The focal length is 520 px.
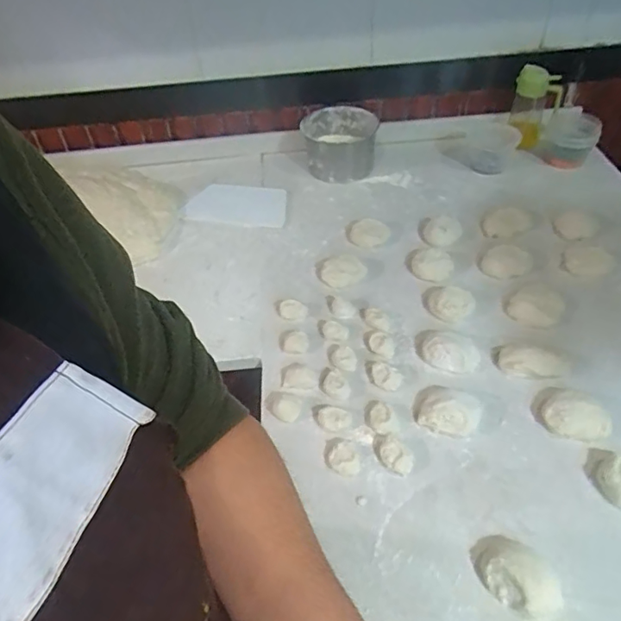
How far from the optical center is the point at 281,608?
323 mm

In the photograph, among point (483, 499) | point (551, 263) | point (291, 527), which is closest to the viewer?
point (291, 527)

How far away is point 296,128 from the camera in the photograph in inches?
48.91

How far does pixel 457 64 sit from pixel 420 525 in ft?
3.434

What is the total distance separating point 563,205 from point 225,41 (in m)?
0.816

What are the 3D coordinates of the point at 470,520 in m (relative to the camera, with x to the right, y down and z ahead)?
(0.196, 0.257, 0.652)

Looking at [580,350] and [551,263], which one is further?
[551,263]

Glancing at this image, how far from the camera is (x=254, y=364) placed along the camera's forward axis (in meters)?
0.848

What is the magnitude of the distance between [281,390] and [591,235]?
2.271 feet

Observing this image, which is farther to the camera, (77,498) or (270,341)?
(270,341)

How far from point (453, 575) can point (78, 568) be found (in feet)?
1.809

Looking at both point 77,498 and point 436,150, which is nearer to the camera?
point 77,498

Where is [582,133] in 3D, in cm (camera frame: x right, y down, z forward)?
(61.7, -40.3, 117.7)

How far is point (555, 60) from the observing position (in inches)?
51.10

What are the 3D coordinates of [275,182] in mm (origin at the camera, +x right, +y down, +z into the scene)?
(-85, -312, 1256)

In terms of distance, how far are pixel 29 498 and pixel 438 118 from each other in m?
1.334

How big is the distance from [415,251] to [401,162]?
1.200ft

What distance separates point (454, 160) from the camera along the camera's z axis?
4.092 ft

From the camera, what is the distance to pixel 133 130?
128.8cm

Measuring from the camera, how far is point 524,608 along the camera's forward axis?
570 millimetres

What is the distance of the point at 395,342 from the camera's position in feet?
2.839

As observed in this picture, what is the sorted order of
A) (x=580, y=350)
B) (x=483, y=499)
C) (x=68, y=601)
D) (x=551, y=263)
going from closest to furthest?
(x=68, y=601), (x=483, y=499), (x=580, y=350), (x=551, y=263)

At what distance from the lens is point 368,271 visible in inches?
39.56
